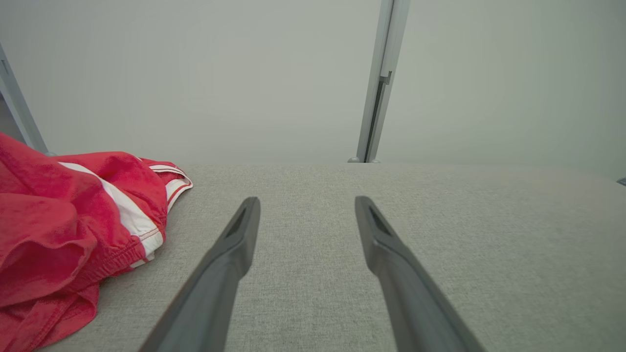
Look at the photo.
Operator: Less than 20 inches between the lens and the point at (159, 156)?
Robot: No.
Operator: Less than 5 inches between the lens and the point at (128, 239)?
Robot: No.
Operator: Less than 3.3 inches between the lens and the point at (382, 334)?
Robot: No.
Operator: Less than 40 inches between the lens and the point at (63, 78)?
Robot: Yes.
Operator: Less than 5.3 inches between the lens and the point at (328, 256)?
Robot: No.
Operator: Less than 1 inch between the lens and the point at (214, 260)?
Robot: No.
